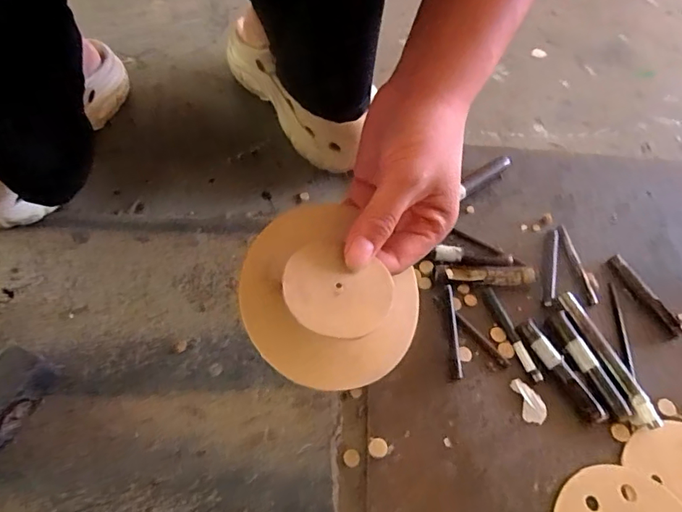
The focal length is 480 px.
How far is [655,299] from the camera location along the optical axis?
0.456 m

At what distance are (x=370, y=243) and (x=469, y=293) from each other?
223 mm

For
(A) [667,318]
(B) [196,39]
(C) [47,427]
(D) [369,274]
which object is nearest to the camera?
(D) [369,274]

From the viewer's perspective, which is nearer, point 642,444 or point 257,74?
point 642,444

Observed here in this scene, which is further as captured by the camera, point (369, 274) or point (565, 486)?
point (565, 486)

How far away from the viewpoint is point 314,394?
39.5cm

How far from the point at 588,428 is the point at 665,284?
6.56 inches

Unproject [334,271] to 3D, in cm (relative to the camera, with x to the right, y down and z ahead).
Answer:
(-0.4, 0.8, 25.5)

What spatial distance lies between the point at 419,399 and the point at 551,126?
38.6 cm

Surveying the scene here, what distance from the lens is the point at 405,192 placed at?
257mm

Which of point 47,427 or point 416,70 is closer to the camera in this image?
point 416,70

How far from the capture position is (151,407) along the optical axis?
382mm

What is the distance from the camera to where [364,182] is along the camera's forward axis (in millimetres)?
314

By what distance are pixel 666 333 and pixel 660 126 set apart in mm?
293

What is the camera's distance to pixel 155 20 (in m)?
0.644

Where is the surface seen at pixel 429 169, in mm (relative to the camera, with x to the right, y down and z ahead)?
(47, -47, 260)

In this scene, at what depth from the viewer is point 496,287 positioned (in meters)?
0.462

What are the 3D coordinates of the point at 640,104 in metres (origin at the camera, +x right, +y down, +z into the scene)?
(0.376, -0.193, 0.624)

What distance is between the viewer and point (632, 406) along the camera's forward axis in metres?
0.399

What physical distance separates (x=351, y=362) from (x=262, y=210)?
0.873 feet

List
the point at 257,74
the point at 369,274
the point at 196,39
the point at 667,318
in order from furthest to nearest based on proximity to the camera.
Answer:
the point at 196,39
the point at 257,74
the point at 667,318
the point at 369,274

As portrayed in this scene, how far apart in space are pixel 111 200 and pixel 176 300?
14.4 centimetres

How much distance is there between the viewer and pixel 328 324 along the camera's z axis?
0.240 meters
